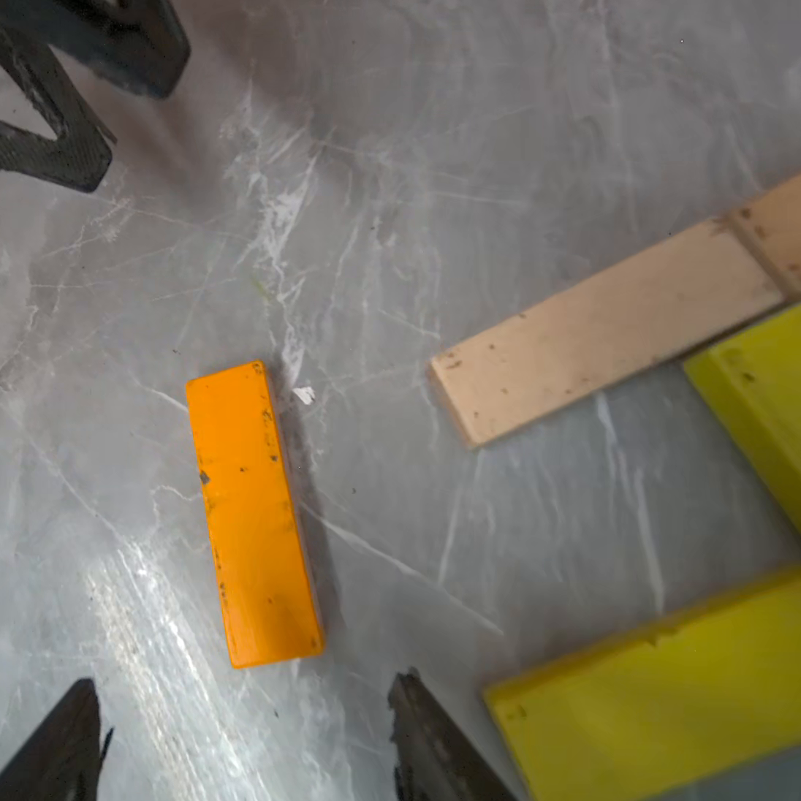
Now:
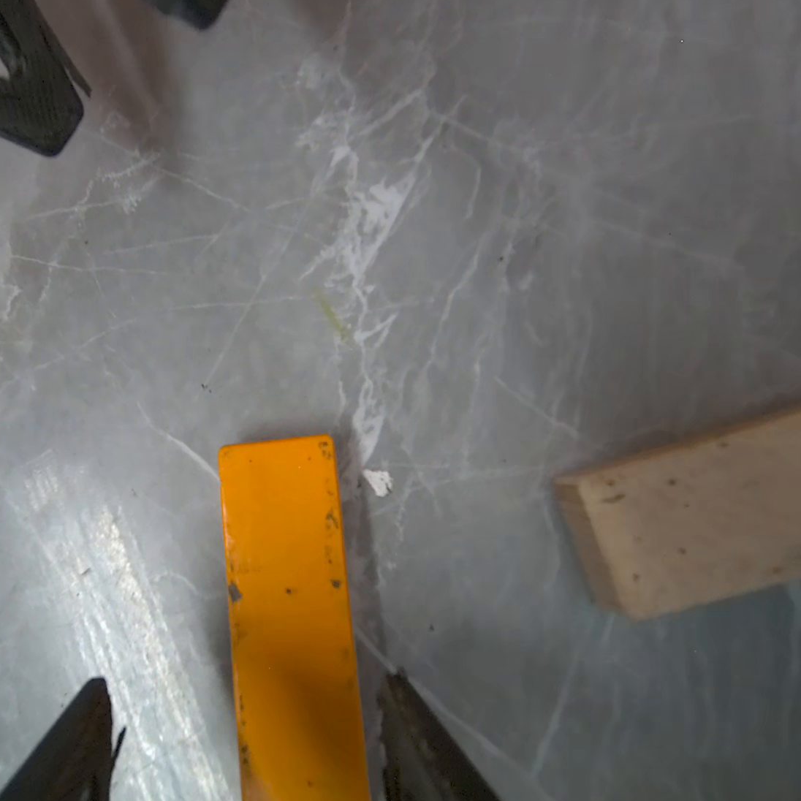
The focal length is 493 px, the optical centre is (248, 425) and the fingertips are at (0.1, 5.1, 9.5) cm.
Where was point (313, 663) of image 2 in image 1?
[263, 515]
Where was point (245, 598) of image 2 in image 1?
[212, 480]
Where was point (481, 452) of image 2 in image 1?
[374, 361]
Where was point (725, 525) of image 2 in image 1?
[530, 368]
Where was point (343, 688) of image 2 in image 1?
[285, 529]
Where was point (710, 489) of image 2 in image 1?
[517, 347]
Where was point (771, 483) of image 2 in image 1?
[557, 336]
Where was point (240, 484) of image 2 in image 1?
[201, 404]
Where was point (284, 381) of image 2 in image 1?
[231, 337]
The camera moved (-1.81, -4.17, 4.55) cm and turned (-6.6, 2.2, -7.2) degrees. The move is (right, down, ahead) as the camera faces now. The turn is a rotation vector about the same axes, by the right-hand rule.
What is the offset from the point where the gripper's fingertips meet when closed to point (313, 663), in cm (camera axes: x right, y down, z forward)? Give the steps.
In image 1: (263, 515)
Lens distortion: small
Without the rotation = (263, 515) rotated by (6.6, -2.2, 7.2) degrees = (236, 457)
Parallax in y = 457 − 663 = -206 px
Pixels from centre = 457 − 425 = 32 px
Depth = (focal length × move down − pixels from centre × move ahead) ÷ parallax = (493 × (-4.17) − 32 × 4.55) ÷ (-206) = (-2055.81 − 145.6) ÷ (-206) = -2201.41 ÷ (-206) = 10.7 cm
Right of the camera ≈ 1.4 cm
Down from the camera ≈ 4.8 cm
From the fingertips = (right, down, depth) − fingertips = (1.4, 4.8, 10.7) − (0.1, 5.1, 9.5) = (1.3, -0.3, 1.2) cm
Between the fingers? maybe
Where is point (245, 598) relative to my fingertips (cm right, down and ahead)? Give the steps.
In image 1: (212, 480)
Lens distortion: small
Without the rotation = (212, 480) rotated by (6.6, -2.2, 7.2) degrees = (190, 417)
Parallax in y = 417 − 598 = -181 px
Pixels from centre = 417 − 425 = -8 px
Depth = (focal length × move down − pixels from centre × move ahead) ÷ parallax = (493 × (-4.17) − (-8) × 4.55) ÷ (-181) = (-2055.81 − (-36.4)) ÷ (-181) = -2019.41 ÷ (-181) = 11.2 cm
Right of the camera ≈ -0.1 cm
Down from the camera ≈ 3.7 cm
From the fingertips = (right, down, depth) − fingertips = (-0.1, 3.7, 11.2) − (0.1, 5.1, 9.5) = (-0.2, -1.4, 1.7) cm
Between the fingers? no
